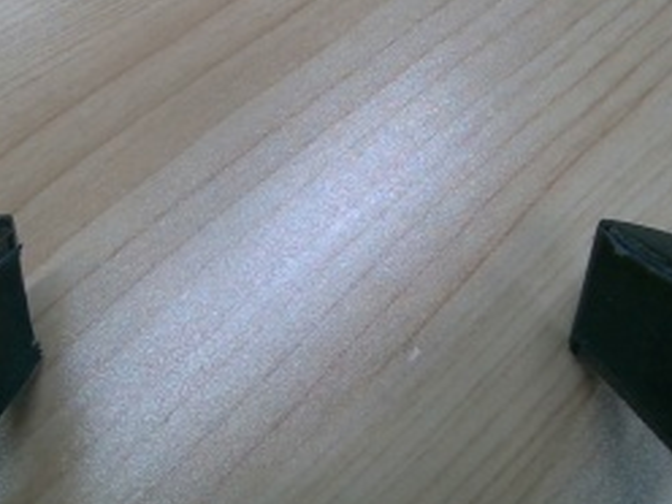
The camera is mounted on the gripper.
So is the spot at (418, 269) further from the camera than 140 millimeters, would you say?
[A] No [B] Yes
[A] No

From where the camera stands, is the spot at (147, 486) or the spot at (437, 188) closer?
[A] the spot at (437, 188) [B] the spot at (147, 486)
[B] the spot at (147, 486)

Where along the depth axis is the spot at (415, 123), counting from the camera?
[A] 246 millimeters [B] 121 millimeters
[B] 121 millimeters

